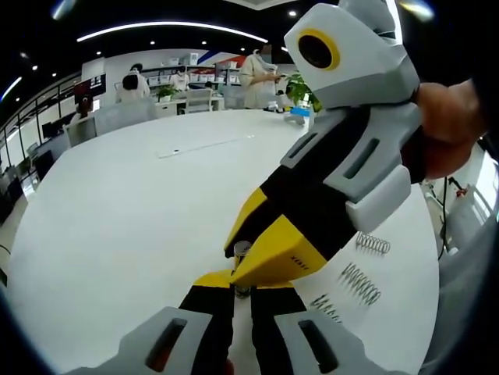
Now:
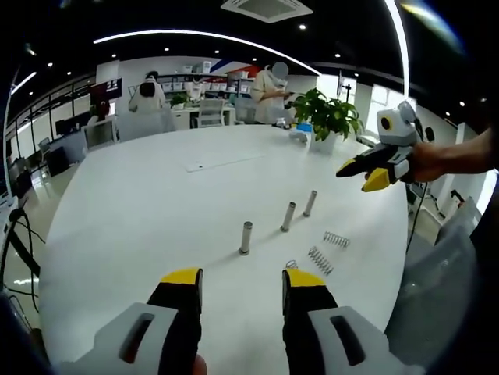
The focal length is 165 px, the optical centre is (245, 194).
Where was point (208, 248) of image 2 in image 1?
[172, 277]
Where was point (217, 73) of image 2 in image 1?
[204, 64]
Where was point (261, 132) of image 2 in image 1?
[251, 115]
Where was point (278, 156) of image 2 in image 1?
[274, 137]
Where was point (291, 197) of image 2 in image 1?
hidden
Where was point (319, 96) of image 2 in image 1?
hidden
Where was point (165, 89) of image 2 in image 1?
[152, 83]
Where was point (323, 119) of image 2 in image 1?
hidden
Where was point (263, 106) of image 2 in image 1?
[253, 92]
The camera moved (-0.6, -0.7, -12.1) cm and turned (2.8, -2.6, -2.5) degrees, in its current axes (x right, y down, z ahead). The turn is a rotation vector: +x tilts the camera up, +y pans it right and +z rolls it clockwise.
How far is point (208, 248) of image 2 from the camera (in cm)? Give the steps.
Same point in image 1: (172, 277)
Lens distortion: too large to triangulate
Depth by eye ≈ 24.4 cm
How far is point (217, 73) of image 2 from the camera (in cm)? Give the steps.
Same point in image 1: (204, 64)
Lens distortion: too large to triangulate
Depth by eye ≈ 442.1 cm
